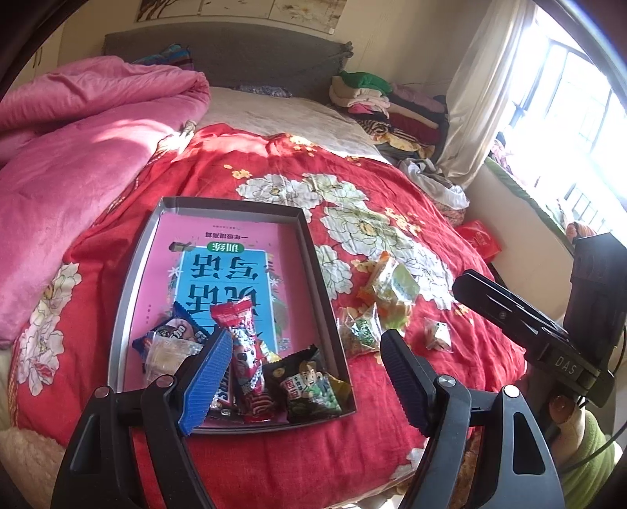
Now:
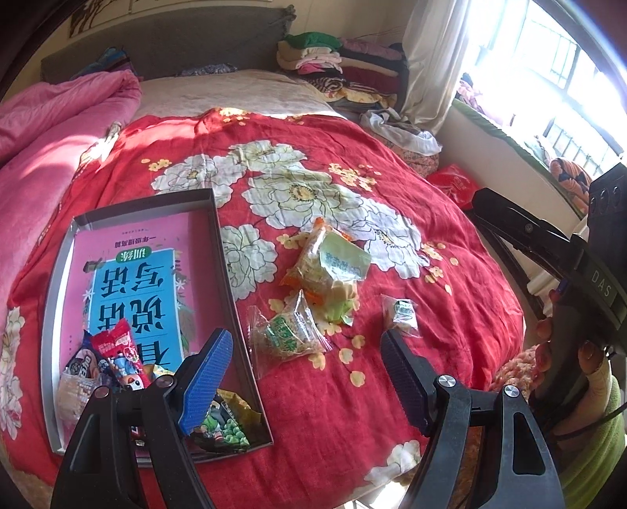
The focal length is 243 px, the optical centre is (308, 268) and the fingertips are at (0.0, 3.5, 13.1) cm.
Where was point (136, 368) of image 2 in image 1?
[253, 340]
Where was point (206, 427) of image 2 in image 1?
[313, 393]
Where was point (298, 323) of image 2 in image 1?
[374, 326]
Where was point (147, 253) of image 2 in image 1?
[240, 249]
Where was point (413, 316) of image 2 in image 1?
[448, 336]
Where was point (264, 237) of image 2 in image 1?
[341, 258]
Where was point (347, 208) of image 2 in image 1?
[402, 248]
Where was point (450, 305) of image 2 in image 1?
[472, 334]
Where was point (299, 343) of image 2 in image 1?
[374, 340]
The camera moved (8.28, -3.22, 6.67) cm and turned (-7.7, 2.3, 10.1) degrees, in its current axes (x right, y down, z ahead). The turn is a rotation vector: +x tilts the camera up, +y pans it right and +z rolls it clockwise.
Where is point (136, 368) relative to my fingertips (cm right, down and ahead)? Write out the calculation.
In image 1: (253, 340)
Lens distortion: too large to triangulate
Estimated depth ≈ 13.6 cm
Right of the camera ≈ -12.9 cm
Down from the camera ≈ 7.5 cm
Offset = (right, down, depth) - fingertips = (-12.9, 7.5, 13.6) - (0.0, 3.5, 13.1) = (-12.9, 4.0, 0.5) cm
Would closing now pinch that exact spot? no
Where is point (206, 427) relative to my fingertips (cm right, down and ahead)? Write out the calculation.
In image 1: (313, 393)
Lens distortion: too large to triangulate
Estimated depth ≈ 12.9 cm
Right of the camera ≈ -7.0 cm
Down from the camera ≈ 10.9 cm
Offset = (right, down, depth) - fingertips = (-7.0, 10.9, 12.9) - (0.0, 3.5, 13.1) = (-7.0, 7.4, -0.2) cm
Would closing now pinch that exact spot? no
